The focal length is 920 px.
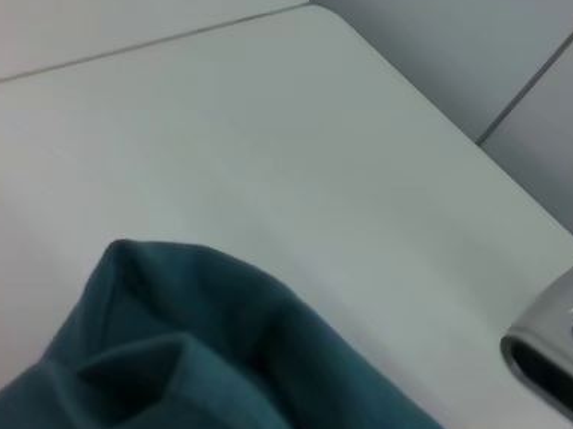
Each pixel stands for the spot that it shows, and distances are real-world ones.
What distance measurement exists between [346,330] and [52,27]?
28.7 centimetres

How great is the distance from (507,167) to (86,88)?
1.312 feet

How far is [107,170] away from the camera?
56.4 centimetres

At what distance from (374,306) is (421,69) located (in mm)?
319

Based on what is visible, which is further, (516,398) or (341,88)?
(341,88)

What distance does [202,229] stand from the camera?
57.1 cm

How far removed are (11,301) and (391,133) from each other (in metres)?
0.38

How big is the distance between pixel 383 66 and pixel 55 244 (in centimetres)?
40.5

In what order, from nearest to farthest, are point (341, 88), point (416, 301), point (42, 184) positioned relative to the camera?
1. point (42, 184)
2. point (416, 301)
3. point (341, 88)

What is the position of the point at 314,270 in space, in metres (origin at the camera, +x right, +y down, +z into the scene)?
(0.018, 0.036, 0.595)

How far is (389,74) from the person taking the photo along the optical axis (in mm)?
811

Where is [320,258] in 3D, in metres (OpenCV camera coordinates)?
(0.022, 0.029, 0.606)

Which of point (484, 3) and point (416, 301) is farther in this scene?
point (484, 3)

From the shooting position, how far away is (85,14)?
2.157 ft

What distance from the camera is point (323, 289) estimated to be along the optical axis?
0.59 meters

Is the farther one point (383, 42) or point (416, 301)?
point (383, 42)

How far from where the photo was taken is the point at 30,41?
60.9 centimetres

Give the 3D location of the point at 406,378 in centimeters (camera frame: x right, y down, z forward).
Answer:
(7.4, 10.1, 57.1)

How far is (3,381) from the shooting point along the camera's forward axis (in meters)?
0.44

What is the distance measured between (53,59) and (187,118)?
9.7 cm

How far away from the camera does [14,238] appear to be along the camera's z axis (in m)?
0.50

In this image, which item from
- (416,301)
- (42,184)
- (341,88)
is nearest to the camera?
(42,184)

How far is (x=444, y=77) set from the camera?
83.5 cm
